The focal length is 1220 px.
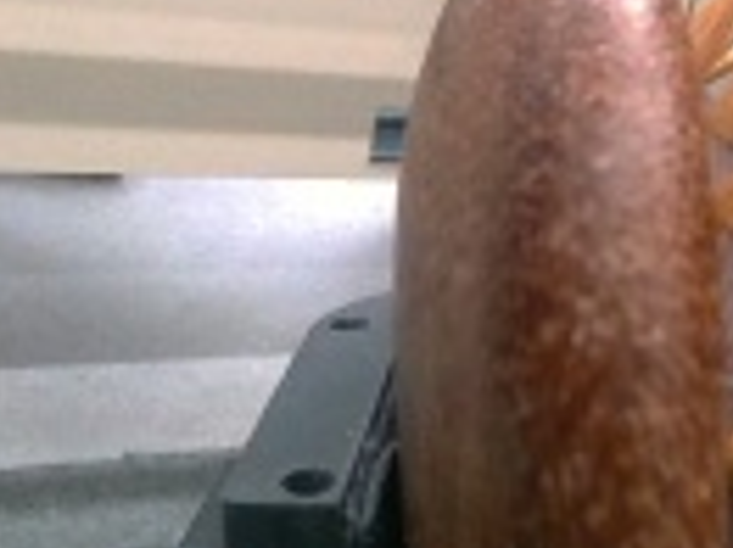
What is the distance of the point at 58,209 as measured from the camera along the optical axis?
195.7 cm

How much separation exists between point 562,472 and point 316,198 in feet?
6.877

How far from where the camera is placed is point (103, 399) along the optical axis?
1.536 meters

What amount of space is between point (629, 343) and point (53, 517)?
1.359 m

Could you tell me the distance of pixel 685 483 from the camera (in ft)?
0.197

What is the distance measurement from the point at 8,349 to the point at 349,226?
65.3 cm

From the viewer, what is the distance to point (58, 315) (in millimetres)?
1686

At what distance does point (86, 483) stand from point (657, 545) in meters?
1.400

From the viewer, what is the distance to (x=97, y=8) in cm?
127.5

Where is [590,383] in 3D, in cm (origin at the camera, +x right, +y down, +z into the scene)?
(1.1, 0.6, 6.1)

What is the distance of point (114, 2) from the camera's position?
4.192 ft

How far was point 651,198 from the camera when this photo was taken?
0.063 m

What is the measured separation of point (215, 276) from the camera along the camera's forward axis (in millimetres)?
1856

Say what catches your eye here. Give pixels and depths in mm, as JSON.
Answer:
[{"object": "hairbrush", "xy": [567, 433], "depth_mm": 61}]

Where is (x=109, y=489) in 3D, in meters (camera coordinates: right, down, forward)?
(-0.281, 0.242, 1.406)
